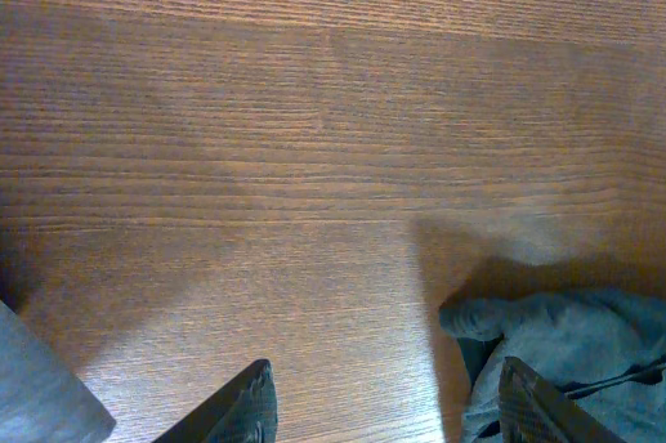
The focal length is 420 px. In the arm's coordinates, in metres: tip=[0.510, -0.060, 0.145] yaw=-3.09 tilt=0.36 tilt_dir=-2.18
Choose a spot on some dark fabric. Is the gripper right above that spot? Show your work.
Dark fabric: at (665, 359)
Spot straight below the gripper: (328, 246)
Offset right in the picture: about 0.229 m
Offset up in the picture: about -0.086 m
Picture right, in the arm's axes = (cos(yaw), sin(yaw)) = (cos(-3.09), sin(-3.09)) = (-0.999, -0.052)
Picture up, in the arm's axes = (-sin(yaw), cos(yaw)) = (0.052, -0.999)
Move = offset right * picture right + offset up * picture up = 0.229 * (-0.999, -0.052) + (-0.086) * (0.052, -0.999) = (-0.233, 0.074) m
Goal = tip + move = (0.510, -0.060) + (-0.233, 0.074) = (0.277, 0.014) m
Length of the move = sqrt((-0.233)^2 + 0.074^2) = 0.244 m
Lined up (within 0.02 m)? 0.244 >= 0.02, so no
